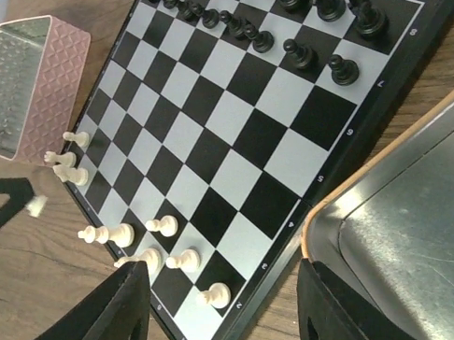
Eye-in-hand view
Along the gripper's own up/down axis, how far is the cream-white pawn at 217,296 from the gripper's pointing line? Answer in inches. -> 4.5 inches down.
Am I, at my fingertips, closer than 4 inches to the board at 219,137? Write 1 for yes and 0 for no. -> 0
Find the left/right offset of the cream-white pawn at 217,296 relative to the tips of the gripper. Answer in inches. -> 0.1 inches left.
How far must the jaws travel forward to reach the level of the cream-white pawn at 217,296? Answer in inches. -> ~4.0 inches.
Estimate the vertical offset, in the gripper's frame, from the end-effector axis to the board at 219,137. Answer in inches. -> 1.3 inches down.
